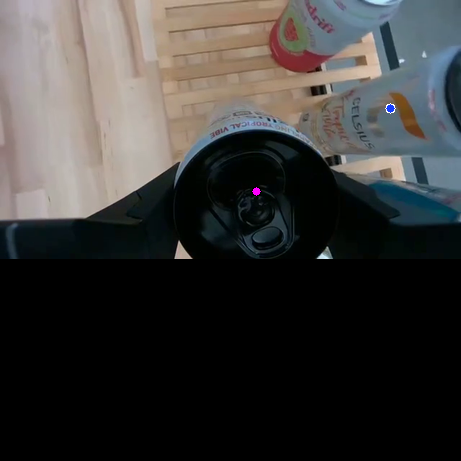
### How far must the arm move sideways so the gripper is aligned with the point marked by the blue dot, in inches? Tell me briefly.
3.2 inches right, roughly.

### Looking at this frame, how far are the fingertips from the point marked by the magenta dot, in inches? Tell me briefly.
1.3 inches in a straight line.

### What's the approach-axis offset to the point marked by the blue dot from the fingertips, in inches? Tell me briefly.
1.2 inches forward.

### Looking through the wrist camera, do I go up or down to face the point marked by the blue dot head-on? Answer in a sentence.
Move up in the image.

